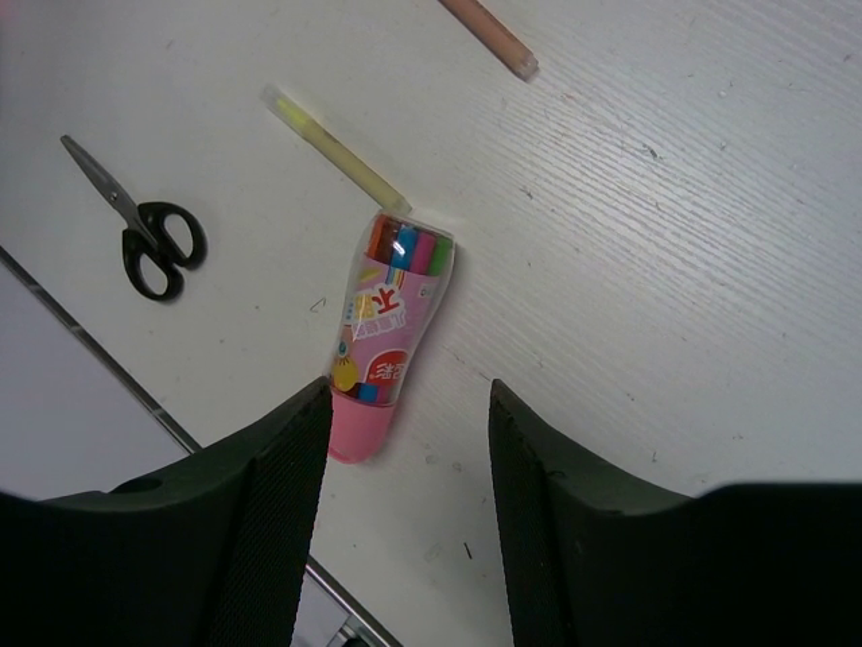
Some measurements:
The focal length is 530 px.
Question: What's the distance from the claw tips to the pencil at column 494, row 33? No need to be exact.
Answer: 21 cm

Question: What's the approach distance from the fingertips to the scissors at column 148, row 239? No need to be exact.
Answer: 19 cm

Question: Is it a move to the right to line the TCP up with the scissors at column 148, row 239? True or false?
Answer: false

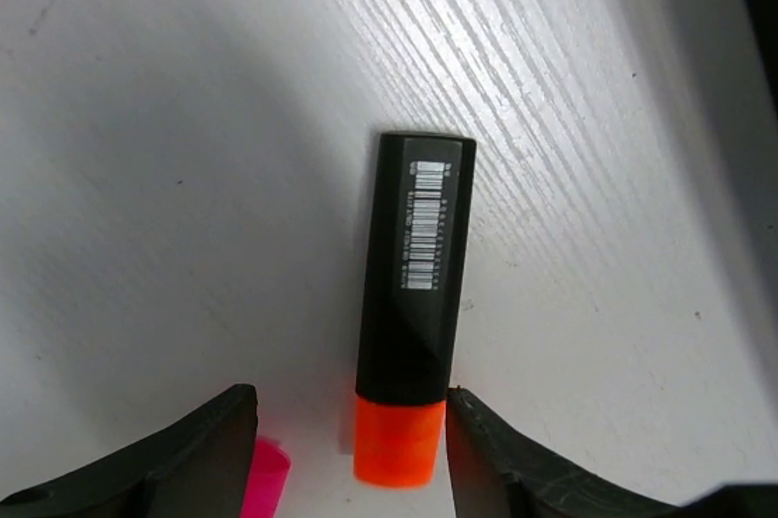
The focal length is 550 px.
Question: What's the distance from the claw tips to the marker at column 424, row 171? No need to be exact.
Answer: 6 cm

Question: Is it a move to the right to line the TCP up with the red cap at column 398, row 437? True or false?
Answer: true

